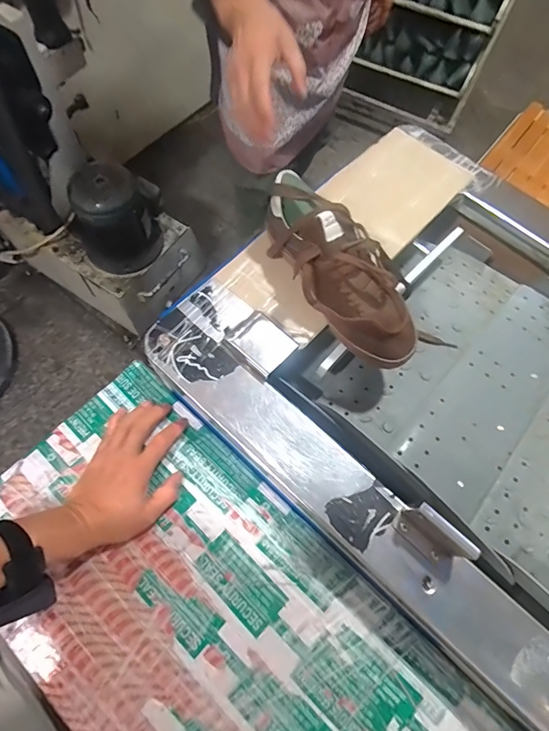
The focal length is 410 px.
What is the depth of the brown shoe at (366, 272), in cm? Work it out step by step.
Opposite edges: (273, 187), (411, 356)
Physical size across the view ~ 26.7 cm
Size in pixels = sqrt((411 - 273)**2 + (356 - 187)**2) = 218 px
Distance from the camera = focal length * physical size / size in pixels = 410 * 26.7 / 218 = 50.2 cm
